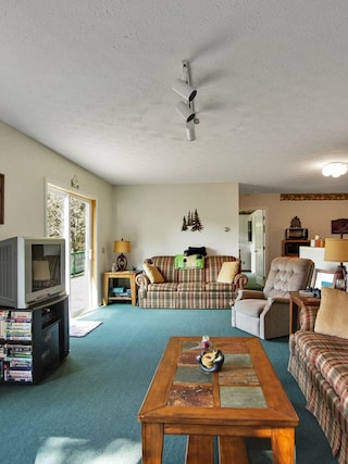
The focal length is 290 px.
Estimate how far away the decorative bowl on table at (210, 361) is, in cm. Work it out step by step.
Opposite edges: (197, 359), (224, 359)
Physical size: about 15.8 cm
Size in pixels = 224 - 197 = 27 px
Distance from the camera = focal length * physical size / size in pixels = 290 * 15.8 / 27 = 169.7 cm
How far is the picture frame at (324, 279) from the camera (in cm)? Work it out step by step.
Opposite edges: (313, 278), (336, 278)
Physical size: about 28.9 cm
Size in pixels = 336 - 313 = 23 px
Distance from the camera = focal length * physical size / size in pixels = 290 * 28.9 / 23 = 364.4 cm
